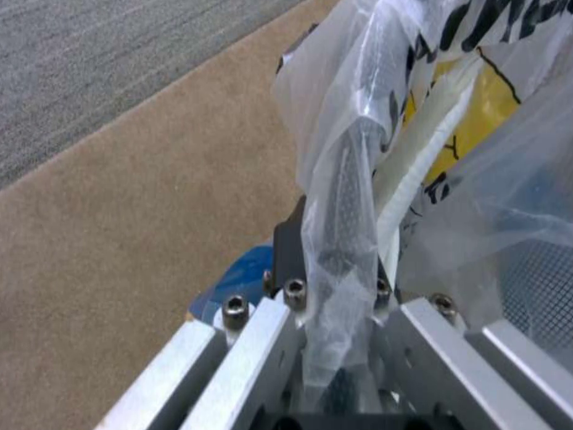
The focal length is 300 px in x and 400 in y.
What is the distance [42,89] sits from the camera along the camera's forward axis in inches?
20.92

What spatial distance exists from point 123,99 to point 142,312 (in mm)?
313

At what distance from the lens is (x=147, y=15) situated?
26.05 inches

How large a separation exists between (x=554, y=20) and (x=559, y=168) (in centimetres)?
7.5

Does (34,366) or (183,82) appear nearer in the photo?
(34,366)

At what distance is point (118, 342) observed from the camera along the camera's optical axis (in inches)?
16.68

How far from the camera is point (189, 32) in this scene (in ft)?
2.228

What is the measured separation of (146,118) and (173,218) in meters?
0.166

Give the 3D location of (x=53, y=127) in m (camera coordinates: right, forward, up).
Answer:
(-0.395, 0.514, 0.112)

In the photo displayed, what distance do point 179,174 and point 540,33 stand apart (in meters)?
0.511

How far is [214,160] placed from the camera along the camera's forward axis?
57.6 centimetres

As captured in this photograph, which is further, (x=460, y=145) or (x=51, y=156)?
(x=51, y=156)

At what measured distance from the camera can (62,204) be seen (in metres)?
0.468

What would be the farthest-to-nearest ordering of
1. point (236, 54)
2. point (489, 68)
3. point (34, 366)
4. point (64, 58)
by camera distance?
point (236, 54)
point (64, 58)
point (34, 366)
point (489, 68)

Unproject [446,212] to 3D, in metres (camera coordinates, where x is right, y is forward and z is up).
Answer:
(0.118, 0.219, 0.001)

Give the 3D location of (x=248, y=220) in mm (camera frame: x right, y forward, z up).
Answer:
(-68, 550, -7)

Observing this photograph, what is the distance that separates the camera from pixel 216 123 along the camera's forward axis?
607 mm

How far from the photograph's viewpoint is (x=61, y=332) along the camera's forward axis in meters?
0.409

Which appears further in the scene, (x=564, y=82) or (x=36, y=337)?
(x=36, y=337)

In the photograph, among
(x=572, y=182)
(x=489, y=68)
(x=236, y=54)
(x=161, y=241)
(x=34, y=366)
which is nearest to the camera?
(x=489, y=68)

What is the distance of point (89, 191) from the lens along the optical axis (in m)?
0.487

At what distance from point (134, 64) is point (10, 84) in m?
0.198

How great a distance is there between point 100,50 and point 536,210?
70.4cm
